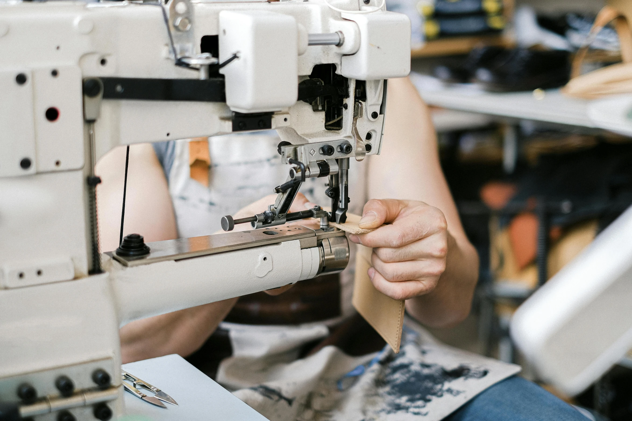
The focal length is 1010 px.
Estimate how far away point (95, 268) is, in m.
0.922
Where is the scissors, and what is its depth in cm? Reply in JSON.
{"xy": [148, 387], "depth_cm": 101.4}
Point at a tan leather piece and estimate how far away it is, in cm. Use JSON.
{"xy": [376, 302], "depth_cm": 115.3}
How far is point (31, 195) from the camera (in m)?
0.884
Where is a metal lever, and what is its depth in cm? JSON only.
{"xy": [273, 221], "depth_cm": 103.6}
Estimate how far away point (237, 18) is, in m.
0.919
